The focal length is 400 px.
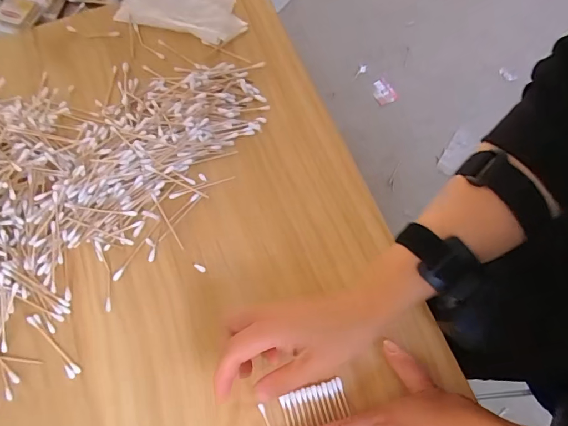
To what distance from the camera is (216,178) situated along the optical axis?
0.429 meters

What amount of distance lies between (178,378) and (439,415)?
212 millimetres

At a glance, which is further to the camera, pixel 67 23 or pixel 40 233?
pixel 67 23

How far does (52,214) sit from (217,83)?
0.225m

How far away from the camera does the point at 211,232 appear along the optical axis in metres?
0.398

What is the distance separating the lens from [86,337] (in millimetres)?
360

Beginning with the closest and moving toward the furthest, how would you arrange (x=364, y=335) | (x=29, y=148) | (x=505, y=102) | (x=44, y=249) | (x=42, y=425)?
(x=364, y=335) < (x=42, y=425) < (x=44, y=249) < (x=29, y=148) < (x=505, y=102)

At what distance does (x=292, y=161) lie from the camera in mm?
433

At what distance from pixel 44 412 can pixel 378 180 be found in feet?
2.775

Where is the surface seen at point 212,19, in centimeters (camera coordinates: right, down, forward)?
(-8.6, -23.5, 53.2)

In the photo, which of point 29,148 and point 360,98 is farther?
point 360,98

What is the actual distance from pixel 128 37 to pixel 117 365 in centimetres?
40.0

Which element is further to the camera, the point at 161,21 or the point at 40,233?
the point at 161,21

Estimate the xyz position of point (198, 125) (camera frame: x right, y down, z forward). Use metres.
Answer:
(-0.089, -0.091, 0.446)

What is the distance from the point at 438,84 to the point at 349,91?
33.3 cm

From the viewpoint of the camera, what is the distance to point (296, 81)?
47.8cm

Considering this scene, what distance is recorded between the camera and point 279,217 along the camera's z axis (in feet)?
1.312

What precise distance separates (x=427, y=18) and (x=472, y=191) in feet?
3.980

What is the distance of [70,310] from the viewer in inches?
14.73

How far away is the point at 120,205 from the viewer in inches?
16.31

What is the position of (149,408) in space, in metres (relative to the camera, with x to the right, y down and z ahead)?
(-0.112, 0.165, 0.326)

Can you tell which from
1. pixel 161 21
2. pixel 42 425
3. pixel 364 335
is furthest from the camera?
pixel 161 21

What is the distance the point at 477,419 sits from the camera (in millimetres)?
247
